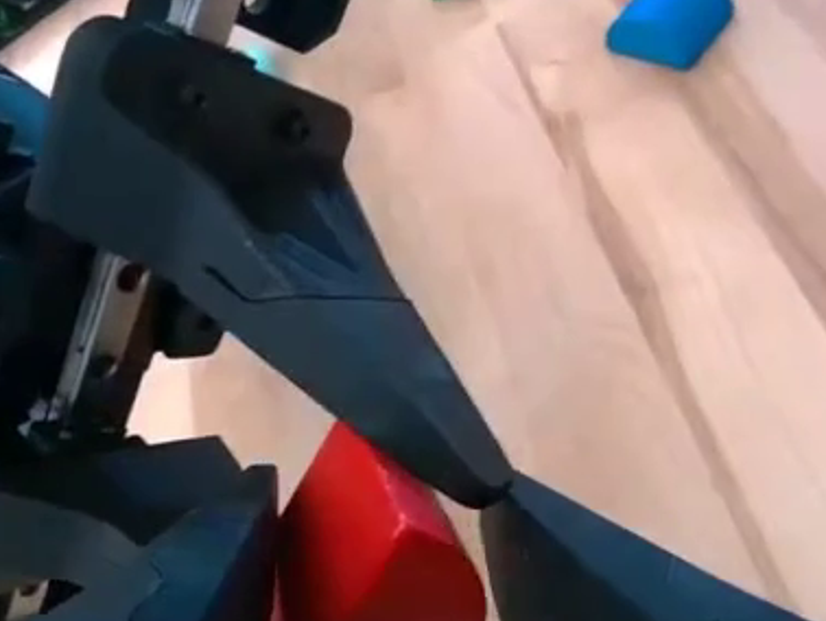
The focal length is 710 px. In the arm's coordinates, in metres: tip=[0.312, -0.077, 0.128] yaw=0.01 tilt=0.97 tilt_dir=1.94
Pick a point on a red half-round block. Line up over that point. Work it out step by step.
Red half-round block: pixel (381, 593)
Spot straight below the gripper: (381, 508)
Gap right in the picture: about 0.008 m
Gap up in the picture: about -0.019 m
Picture right, in the arm's axes = (cos(yaw), sin(yaw)) = (cos(0.01), sin(0.01)) = (1.000, 0.010)
Picture up, in the arm's axes = (-sin(yaw), cos(yaw)) = (-0.010, 1.000)
Move = gap right * picture right + gap up * picture up = 0.008 * (1.000, 0.010) + (-0.019) * (-0.010, 1.000) = (0.008, -0.019) m
Target = tip + move = (0.312, -0.077) + (0.008, -0.019) = (0.320, -0.096) m
Distance to move = sqrt(0.008^2 + (-0.019)^2) = 0.021 m
Already lined up (within 0.02 m)? 0.021 >= 0.02, so no
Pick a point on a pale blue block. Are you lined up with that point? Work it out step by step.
Pale blue block: pixel (671, 20)
Spot straight below the gripper: (381, 508)
Gap right in the picture: about 0.086 m
Gap up in the picture: about 0.216 m
Picture right, in the arm's axes = (cos(yaw), sin(yaw)) = (cos(0.01), sin(0.01)) = (1.000, 0.010)
Picture up, in the arm's axes = (-sin(yaw), cos(yaw)) = (-0.010, 1.000)
Move = gap right * picture right + gap up * picture up = 0.086 * (1.000, 0.010) + 0.216 * (-0.010, 1.000) = (0.084, 0.217) m
Target = tip + move = (0.312, -0.077) + (0.084, 0.217) = (0.396, 0.140) m
Distance to move = sqrt(0.084^2 + 0.217^2) = 0.233 m
Lined up (within 0.02 m)? 0.233 >= 0.02, so no
